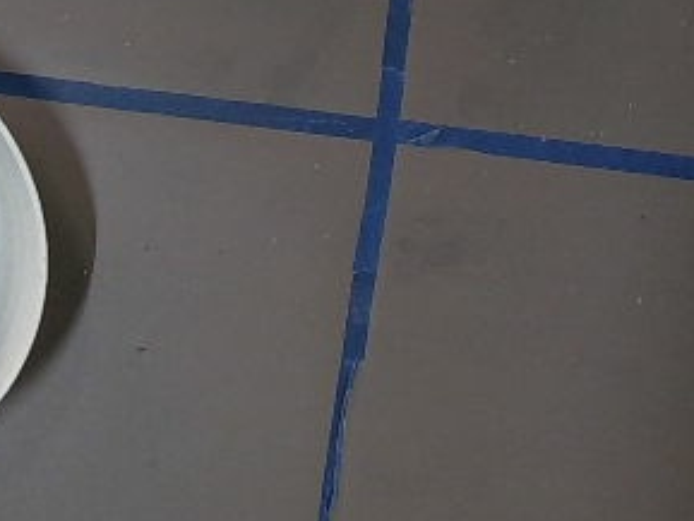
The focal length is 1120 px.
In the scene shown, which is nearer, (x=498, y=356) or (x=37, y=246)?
(x=37, y=246)

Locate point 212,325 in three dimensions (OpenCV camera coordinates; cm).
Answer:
(-5.9, 2.8, 49.4)

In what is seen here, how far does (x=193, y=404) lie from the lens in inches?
19.73

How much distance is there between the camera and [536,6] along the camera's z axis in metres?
0.470

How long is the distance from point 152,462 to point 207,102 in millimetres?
163

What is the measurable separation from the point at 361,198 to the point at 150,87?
10.3cm

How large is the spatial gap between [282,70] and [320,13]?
0.029 m

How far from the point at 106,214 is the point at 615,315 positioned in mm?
226

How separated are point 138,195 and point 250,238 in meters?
0.053

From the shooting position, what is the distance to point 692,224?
49.0 cm

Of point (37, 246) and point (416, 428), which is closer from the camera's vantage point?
point (37, 246)

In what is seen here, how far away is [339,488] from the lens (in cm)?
50.9

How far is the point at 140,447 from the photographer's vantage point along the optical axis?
0.505 metres

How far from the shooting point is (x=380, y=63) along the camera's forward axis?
1.553 feet

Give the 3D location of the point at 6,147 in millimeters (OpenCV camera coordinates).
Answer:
(-142, -47, 455)

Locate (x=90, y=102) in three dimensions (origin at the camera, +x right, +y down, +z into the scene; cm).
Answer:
(-11.1, -6.8, 47.4)

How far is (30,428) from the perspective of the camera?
0.503 metres

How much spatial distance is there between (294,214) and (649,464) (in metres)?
0.191

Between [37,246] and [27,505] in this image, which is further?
[27,505]

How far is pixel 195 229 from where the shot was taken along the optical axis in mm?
486

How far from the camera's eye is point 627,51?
47.5 centimetres
